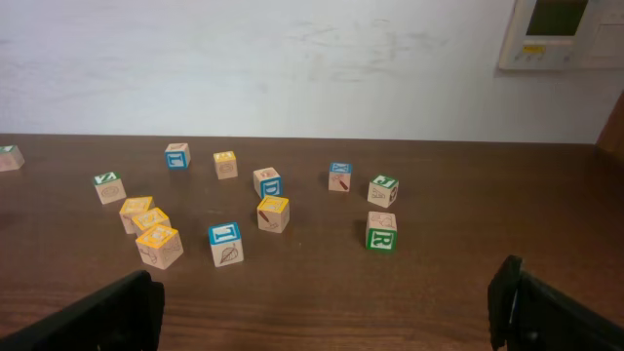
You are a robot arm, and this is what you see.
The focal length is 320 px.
Sweeping across the image from its right edge, which of the cube at 274,208 or the green block at 382,237 would the gripper draw level with first?
Answer:
the green block
Suppose a light puff of air blows the green block at 382,237 slightly toward the camera's left. Do the green block at 382,237 and the cube at 274,208 end up further apart or closer together?
Answer:
closer together
